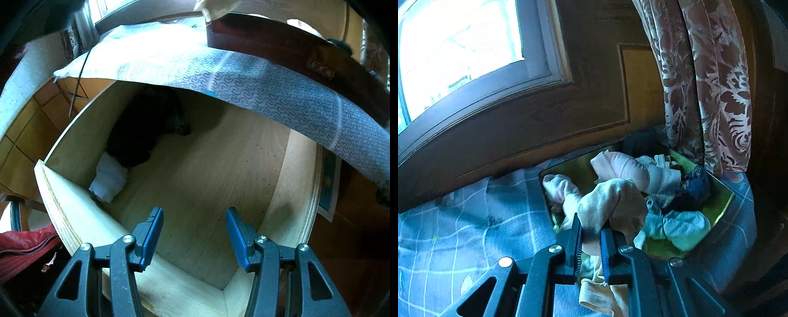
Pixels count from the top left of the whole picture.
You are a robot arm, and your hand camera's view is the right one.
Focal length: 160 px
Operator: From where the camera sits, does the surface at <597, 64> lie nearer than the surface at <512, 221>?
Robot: no
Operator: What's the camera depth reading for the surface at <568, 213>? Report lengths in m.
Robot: 0.227
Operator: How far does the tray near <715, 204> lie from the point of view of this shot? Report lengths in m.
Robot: 0.231
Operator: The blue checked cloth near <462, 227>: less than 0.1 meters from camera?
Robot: no
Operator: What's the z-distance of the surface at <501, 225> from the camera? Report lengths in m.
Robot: 0.271
